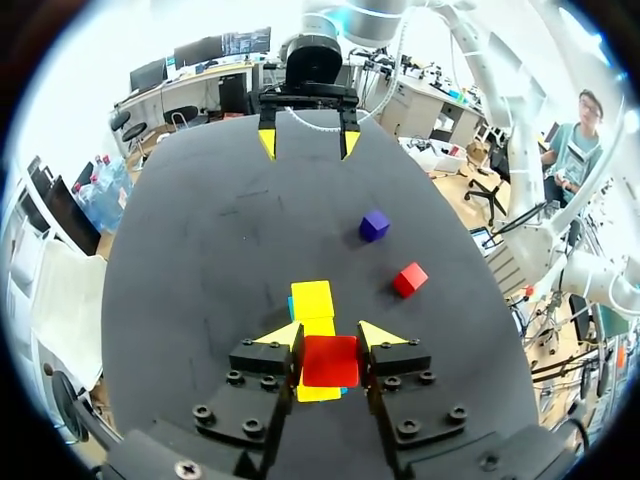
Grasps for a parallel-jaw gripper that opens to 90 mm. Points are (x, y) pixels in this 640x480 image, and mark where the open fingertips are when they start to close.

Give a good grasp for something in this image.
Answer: [[390, 270], [416, 300]]

